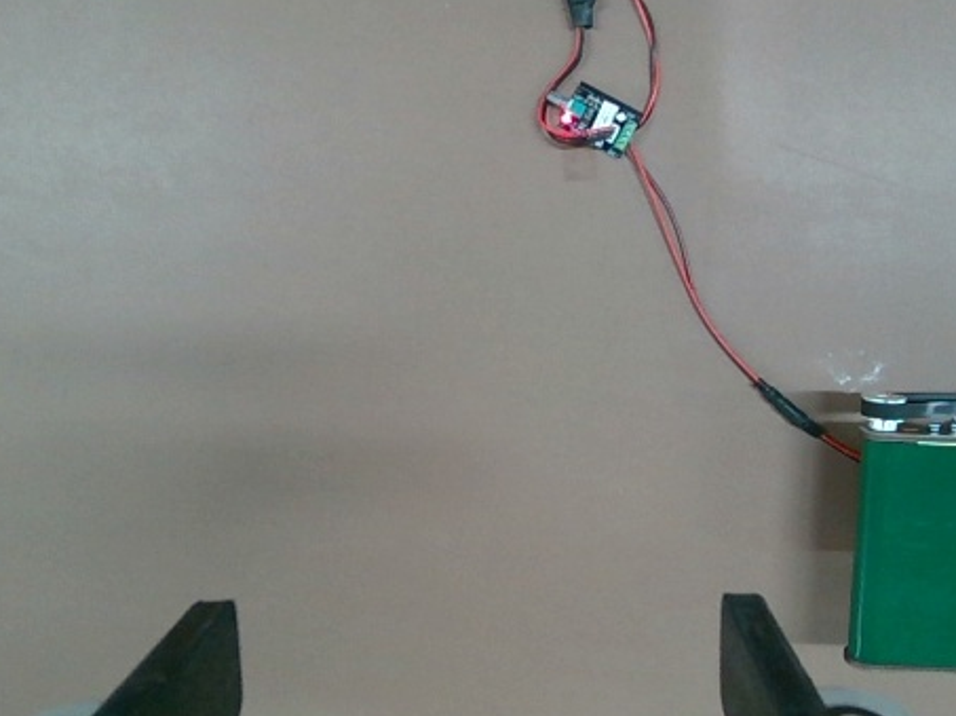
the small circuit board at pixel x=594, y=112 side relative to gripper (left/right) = Right.
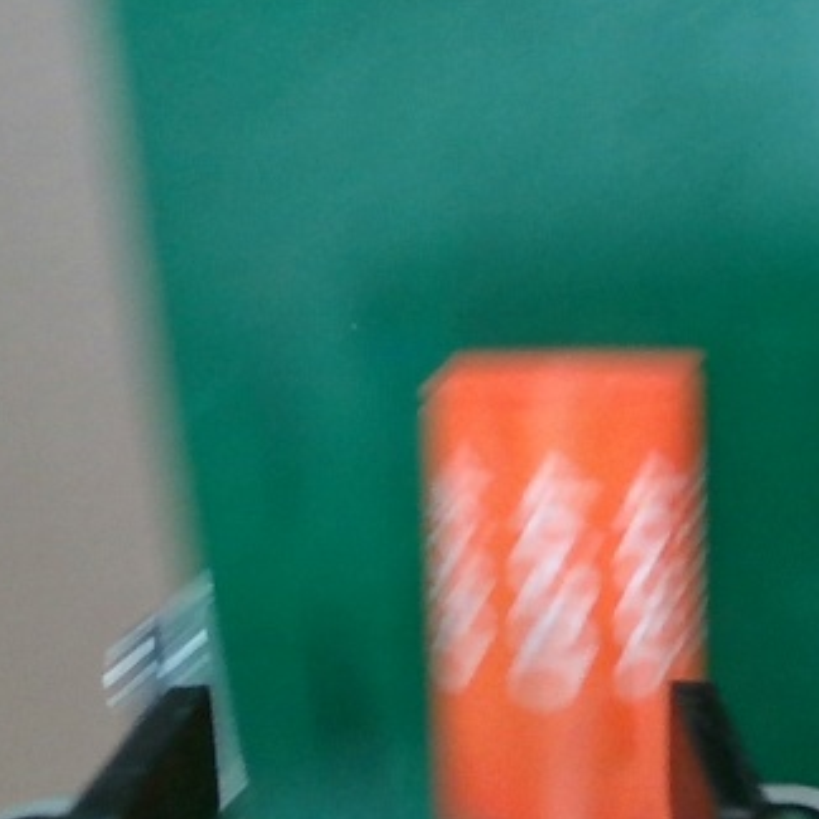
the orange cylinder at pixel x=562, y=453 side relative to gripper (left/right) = Right.
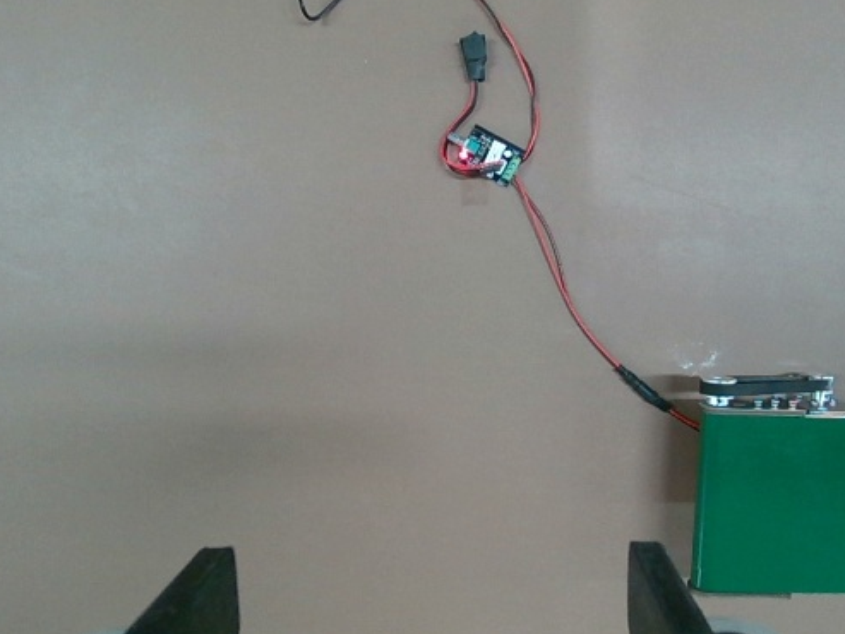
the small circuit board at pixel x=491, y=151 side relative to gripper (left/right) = Right.
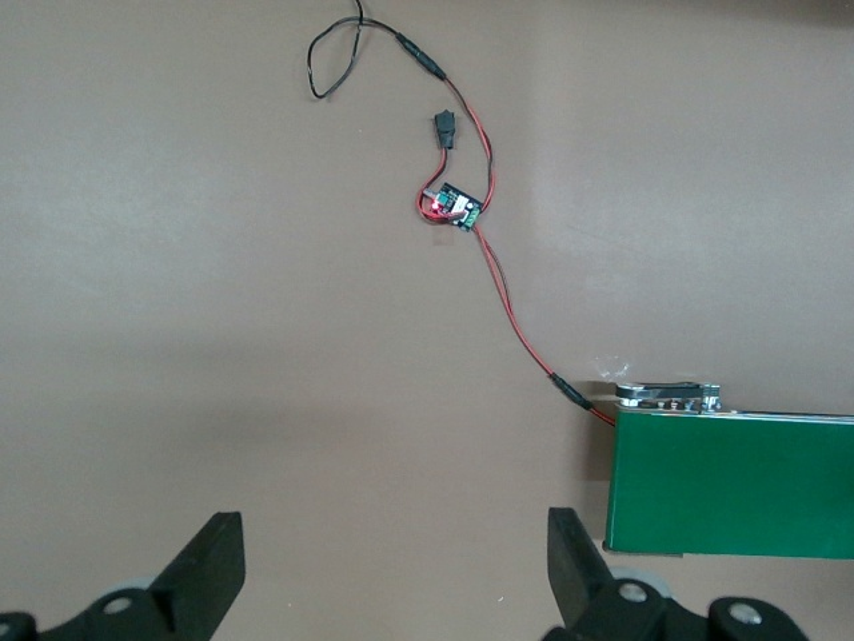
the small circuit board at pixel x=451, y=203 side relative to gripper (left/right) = Right.
